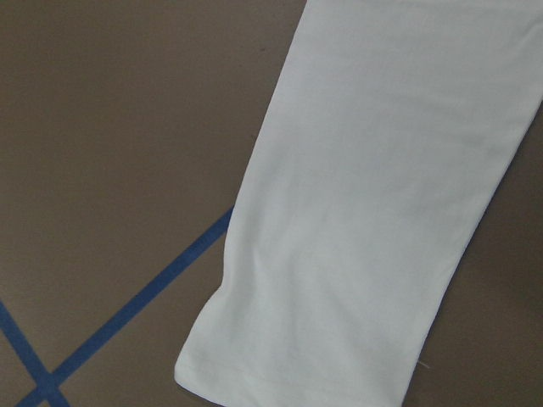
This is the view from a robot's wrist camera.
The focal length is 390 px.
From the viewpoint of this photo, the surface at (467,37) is 0.274 m away.
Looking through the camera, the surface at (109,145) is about 0.283 m away.
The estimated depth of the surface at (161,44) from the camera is 0.300 m.
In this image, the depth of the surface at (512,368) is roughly 0.218 m.
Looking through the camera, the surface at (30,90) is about 0.302 m away.
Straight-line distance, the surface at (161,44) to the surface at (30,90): 0.108 m.
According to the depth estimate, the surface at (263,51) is 0.289 m from the camera.
